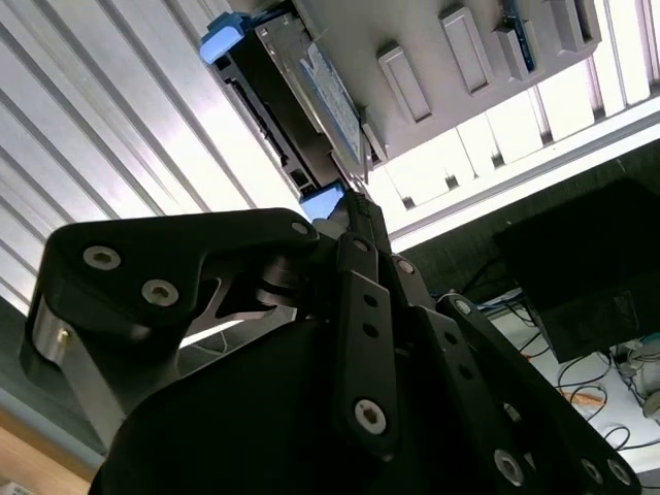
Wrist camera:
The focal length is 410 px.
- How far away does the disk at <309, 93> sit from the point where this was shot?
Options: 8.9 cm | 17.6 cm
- 17.6 cm
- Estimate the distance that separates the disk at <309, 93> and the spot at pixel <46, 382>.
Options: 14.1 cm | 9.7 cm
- 14.1 cm
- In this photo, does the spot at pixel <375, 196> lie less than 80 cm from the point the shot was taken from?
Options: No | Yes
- Yes
